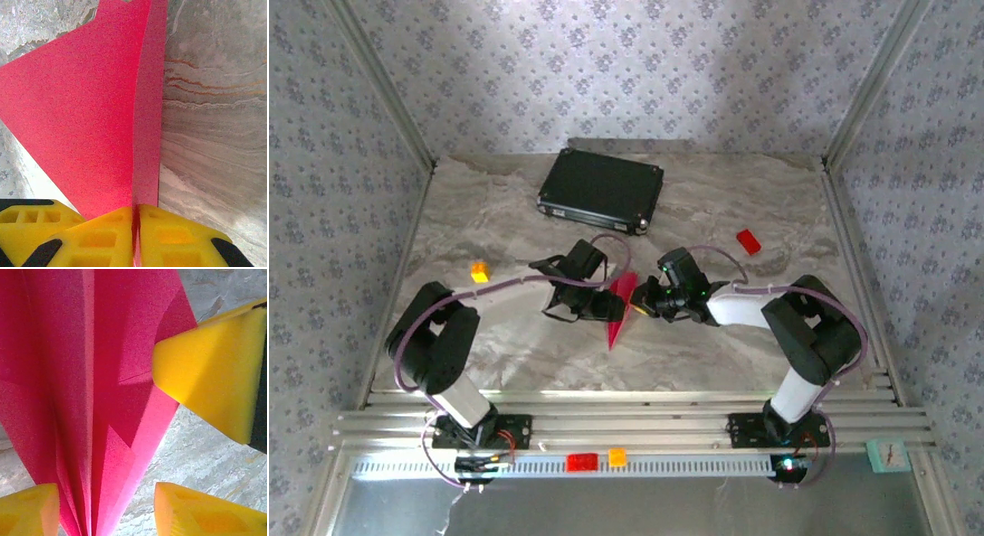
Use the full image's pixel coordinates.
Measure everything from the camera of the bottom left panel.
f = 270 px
Where do I need to move, side to side and up and down, to be pointing at the paper plane seen at x=85, y=370, in m? Answer in JSON. Count left and up as positive.
Answer:
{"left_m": 0.007, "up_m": 0.040}
Looking down the gripper's axis, how far ahead of the tips is the paper plane seen at x=85, y=370, in m? Answer in JSON.
Answer:
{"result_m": 0.021}
